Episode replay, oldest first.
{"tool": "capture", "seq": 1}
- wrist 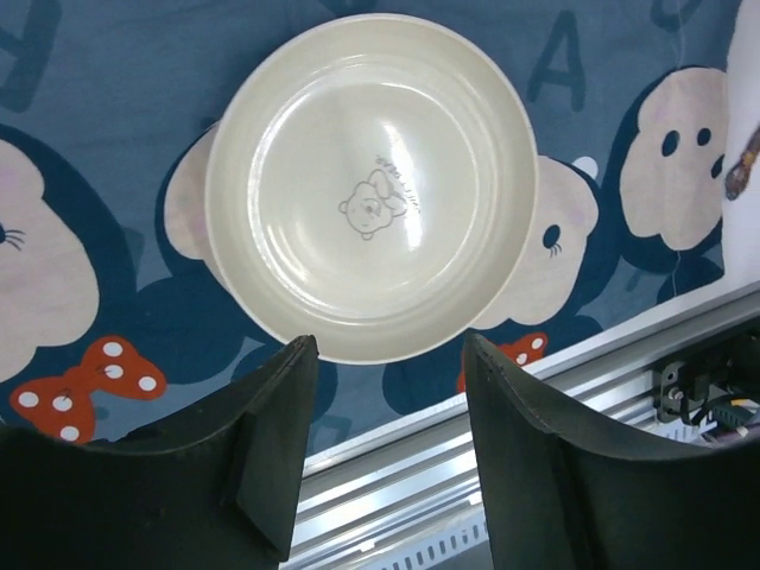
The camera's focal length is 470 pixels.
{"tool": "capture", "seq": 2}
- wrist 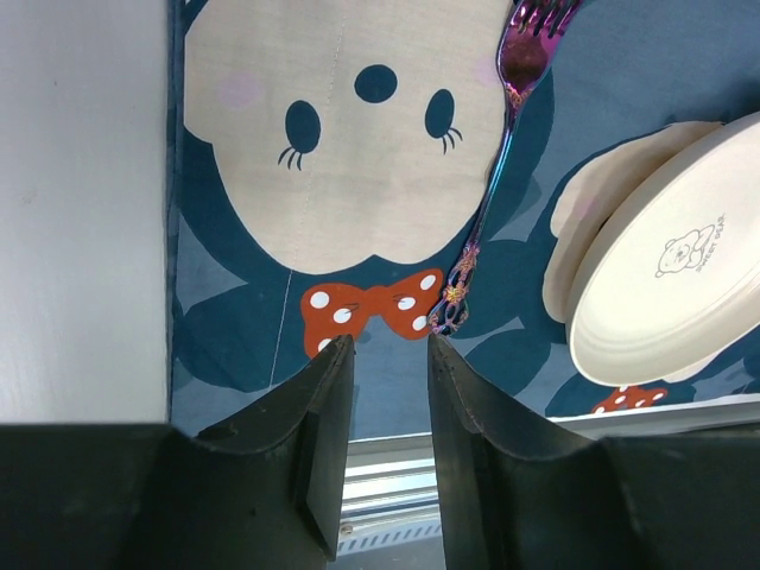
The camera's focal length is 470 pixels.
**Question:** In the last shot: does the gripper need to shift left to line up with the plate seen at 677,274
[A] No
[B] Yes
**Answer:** A

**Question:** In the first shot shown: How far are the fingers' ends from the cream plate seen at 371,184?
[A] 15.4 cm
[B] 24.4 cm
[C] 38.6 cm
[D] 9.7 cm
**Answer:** A

